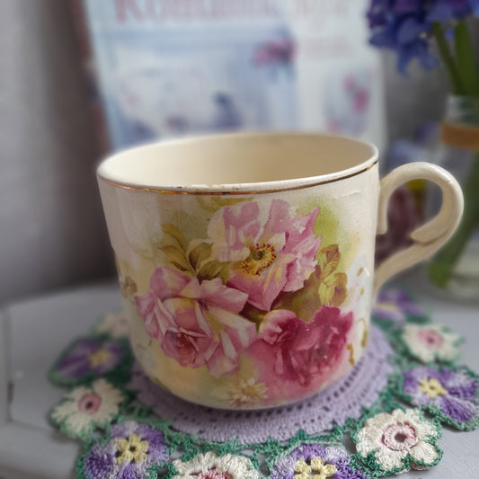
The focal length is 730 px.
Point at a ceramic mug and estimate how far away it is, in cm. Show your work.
Location: (254, 260)
Edges: (125, 295), (462, 203)
Apparent span = sqrt((462 - 125)^2 + (295 - 203)^2) = 349 px
Actual span ≈ 11.8 cm
Depth = focal length * actual span / apparent span = 730 * 11.8 / 349 = 24.7 cm
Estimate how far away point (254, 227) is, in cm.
23.1
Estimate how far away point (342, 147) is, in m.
0.293
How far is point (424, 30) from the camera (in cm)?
30.0
